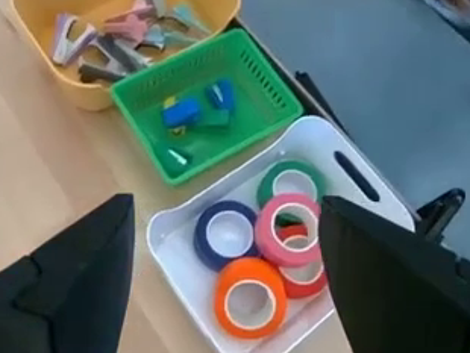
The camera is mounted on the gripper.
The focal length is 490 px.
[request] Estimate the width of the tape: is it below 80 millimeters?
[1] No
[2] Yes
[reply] 2
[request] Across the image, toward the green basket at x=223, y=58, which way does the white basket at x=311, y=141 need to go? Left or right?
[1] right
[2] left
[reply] 2
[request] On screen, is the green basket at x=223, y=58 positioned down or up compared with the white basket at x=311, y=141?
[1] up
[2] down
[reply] 1
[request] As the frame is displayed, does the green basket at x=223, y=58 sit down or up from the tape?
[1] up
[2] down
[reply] 1
